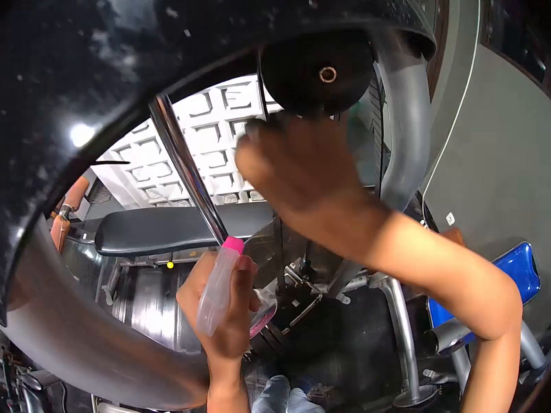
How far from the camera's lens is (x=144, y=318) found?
1113 millimetres

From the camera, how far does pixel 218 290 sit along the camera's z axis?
0.156 metres

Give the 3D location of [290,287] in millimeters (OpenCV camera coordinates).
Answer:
(57, 296, 731)

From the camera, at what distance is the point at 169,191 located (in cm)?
147.3

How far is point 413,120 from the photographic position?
298 millimetres

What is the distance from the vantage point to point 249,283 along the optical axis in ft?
0.539

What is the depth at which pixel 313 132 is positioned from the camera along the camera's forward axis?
12.3 cm

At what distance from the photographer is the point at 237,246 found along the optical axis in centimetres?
18.1

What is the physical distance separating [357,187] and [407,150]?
0.308 meters

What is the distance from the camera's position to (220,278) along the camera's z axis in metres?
0.160

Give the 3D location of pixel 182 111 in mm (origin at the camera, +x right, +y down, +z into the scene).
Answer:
(-498, -517, 982)

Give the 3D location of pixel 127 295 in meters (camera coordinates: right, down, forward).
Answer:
(-1.131, 0.687, 1.225)

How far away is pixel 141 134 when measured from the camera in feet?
3.468
